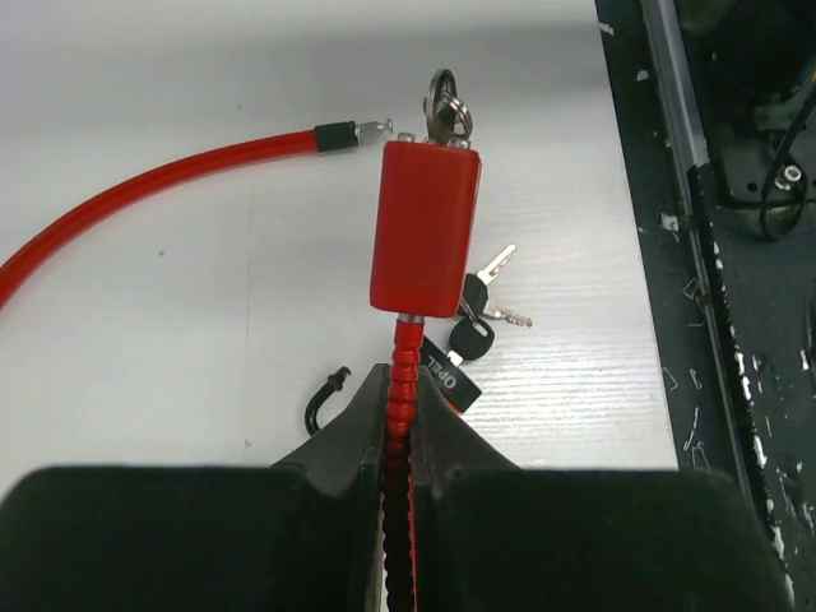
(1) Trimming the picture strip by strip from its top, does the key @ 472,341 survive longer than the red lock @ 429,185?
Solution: yes
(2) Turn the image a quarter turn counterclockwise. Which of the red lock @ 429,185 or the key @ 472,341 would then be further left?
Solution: the red lock
